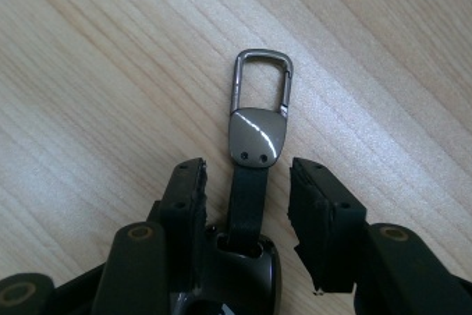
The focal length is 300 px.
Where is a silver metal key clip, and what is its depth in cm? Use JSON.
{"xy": [256, 124], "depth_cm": 9.6}
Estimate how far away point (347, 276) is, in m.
0.074
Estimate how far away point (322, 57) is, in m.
0.114
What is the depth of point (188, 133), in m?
0.117
